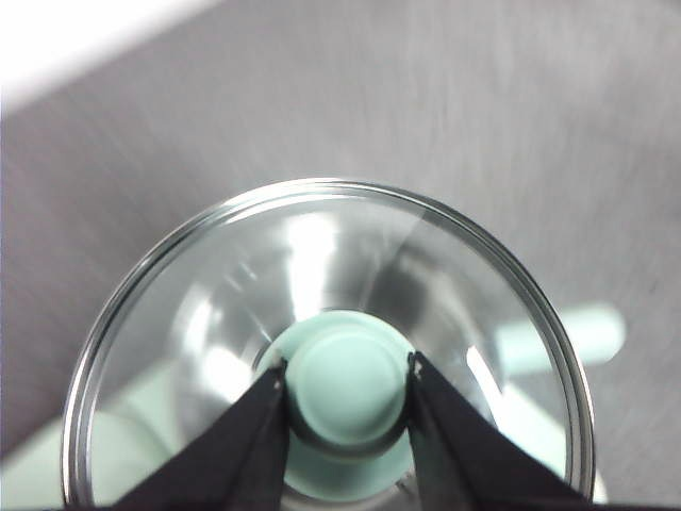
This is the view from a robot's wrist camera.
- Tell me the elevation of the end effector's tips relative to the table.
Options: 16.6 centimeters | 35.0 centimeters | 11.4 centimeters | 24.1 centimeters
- 24.1 centimeters
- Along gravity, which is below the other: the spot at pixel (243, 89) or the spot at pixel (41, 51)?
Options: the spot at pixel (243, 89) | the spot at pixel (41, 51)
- the spot at pixel (243, 89)
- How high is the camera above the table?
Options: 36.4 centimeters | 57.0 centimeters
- 36.4 centimeters
